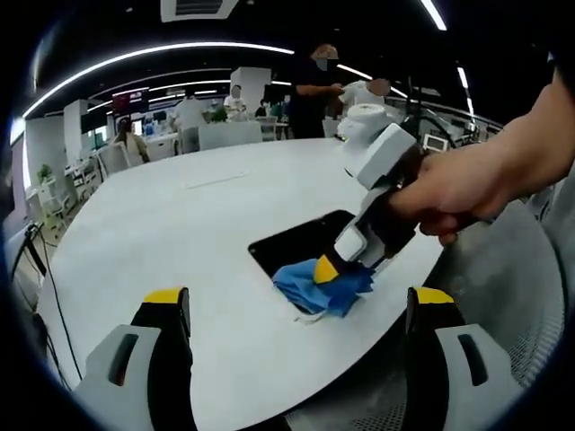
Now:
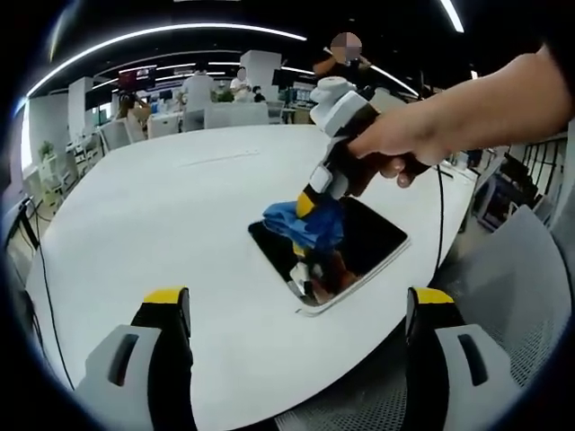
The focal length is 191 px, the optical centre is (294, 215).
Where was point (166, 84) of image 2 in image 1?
[160, 105]
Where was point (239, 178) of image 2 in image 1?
[237, 199]
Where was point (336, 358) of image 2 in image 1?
[333, 360]
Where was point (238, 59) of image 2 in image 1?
[229, 77]
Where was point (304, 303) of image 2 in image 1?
[302, 312]
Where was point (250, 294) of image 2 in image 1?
[253, 307]
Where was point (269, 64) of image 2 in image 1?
[260, 79]
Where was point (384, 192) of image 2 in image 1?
hidden
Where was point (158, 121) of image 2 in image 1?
[154, 143]
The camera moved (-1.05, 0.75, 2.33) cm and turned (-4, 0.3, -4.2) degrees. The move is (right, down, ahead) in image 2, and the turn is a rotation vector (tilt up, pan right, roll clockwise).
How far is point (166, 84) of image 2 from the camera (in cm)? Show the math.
Same point in image 1: (160, 105)
Lens distortion: too large to triangulate
Estimated depth ≈ 323.2 cm
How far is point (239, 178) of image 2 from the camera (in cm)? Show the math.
Same point in image 1: (237, 199)
Lens distortion: small
With the camera's turn undone = (237, 199) rotated by (4, -0.3, 4.2) degrees = (237, 181)
Shift in y = 181 - 178 = 3 px, too small to triangulate
Estimated depth ≈ 47.0 cm
